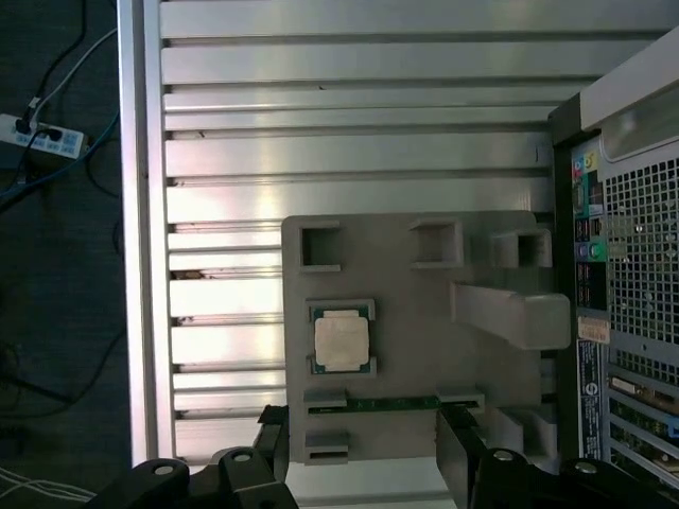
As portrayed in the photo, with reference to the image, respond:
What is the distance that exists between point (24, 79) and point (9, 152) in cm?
21.3

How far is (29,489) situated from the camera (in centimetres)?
116.9

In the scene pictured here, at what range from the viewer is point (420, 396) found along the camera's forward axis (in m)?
0.35

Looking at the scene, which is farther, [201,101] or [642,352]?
[201,101]

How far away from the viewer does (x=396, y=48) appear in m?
0.36

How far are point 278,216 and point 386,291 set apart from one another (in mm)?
111

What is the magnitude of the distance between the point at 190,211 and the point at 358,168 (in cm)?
14.7

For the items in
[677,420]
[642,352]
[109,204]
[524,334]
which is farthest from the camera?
[109,204]

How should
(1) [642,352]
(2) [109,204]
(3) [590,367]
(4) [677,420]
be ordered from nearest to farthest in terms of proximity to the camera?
(4) [677,420] → (1) [642,352] → (3) [590,367] → (2) [109,204]

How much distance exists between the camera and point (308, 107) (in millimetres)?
360

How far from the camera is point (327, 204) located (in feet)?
1.18

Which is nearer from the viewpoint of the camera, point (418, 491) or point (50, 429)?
point (418, 491)

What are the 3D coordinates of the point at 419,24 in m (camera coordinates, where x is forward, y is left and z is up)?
(0.361, -0.070, 0.204)

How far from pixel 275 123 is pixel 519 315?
25.0 centimetres

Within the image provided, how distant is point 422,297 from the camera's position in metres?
0.35

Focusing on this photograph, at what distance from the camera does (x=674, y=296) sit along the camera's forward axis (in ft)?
0.82

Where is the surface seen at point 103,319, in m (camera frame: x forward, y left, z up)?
(1.159, 0.657, -0.167)

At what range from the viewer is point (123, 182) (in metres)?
0.35

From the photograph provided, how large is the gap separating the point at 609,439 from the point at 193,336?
354mm

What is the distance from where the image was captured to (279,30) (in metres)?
0.36

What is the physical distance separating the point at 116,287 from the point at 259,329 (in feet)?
3.20

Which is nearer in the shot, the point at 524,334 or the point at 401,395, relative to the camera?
the point at 524,334

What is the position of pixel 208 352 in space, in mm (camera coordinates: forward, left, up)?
(356, 111, -79)
